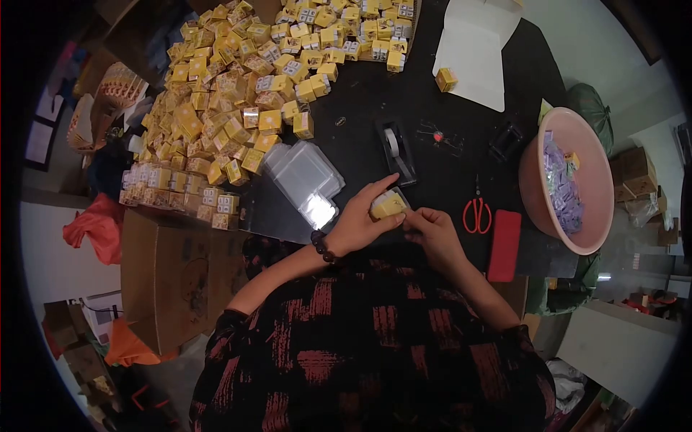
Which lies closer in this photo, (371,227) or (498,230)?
(371,227)

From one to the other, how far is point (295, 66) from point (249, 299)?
1.590 ft

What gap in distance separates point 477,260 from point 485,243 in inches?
1.71

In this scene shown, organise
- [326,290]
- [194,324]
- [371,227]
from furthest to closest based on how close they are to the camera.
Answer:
[194,324], [371,227], [326,290]

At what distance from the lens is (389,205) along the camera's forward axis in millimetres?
352

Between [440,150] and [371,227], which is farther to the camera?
[440,150]

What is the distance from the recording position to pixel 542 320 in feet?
2.493

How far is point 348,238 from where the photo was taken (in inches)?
13.28

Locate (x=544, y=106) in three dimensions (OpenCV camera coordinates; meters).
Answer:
(0.562, -0.333, 0.438)

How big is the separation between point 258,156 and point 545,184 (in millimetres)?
605

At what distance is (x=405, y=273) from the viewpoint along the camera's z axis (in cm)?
28.4

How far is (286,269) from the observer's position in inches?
12.80

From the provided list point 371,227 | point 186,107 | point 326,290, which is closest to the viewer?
point 326,290

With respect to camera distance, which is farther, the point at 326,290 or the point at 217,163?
the point at 217,163

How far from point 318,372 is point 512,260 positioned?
0.460 m

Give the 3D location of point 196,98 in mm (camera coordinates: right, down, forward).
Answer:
(-399, -283, 369)

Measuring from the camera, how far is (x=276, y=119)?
0.418 meters

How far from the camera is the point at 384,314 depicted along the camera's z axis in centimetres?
22.7

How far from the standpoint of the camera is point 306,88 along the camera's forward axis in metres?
0.446

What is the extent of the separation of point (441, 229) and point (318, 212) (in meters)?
0.233

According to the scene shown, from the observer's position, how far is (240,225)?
47.9cm

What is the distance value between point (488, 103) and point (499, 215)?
0.301 m

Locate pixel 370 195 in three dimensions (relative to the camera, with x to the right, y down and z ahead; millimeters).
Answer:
(15, -32, 360)
